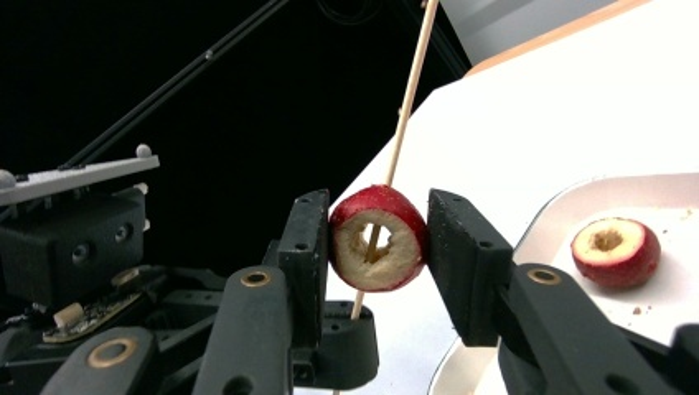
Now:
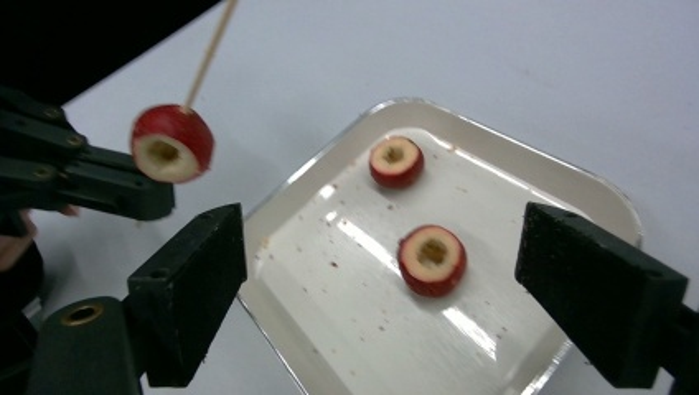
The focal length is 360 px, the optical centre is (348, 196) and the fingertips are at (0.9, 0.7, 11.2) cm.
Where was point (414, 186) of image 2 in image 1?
[658, 277]
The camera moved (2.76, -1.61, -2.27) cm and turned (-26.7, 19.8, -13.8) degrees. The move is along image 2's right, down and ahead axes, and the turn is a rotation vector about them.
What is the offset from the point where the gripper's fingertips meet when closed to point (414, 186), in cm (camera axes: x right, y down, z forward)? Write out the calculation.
In image 1: (658, 277)
Lens distortion: small
With the camera's turn undone = (658, 277) rotated by (26.7, -19.8, 13.8) degrees = (477, 152)
Parallax in x = 477 − 414 = 63 px
Pixels from centre = 477 − 348 = 129 px
Depth = (focal length × move right − pixels from centre × move ahead) / parallax = (360 × 2.76 − 129 × (-2.27)) / 63 = (993.6 − (-292.83)) / 63 = 1286.43 / 63 = 20.4 cm
Right of the camera = (x − centre x) × depth / focal length = (414 − 348) × 20.4 / 360 = 3.7 cm
Down from the camera = (y − centre y) × depth / focal length = (186 − 196) × 20.4 / 360 = -0.6 cm
Offset = (right, down, depth) − fingertips = (3.7, -0.6, 20.4) − (0.9, 0.7, 11.2) = (2.8, -1.3, 9.2) cm
Between the fingers? no
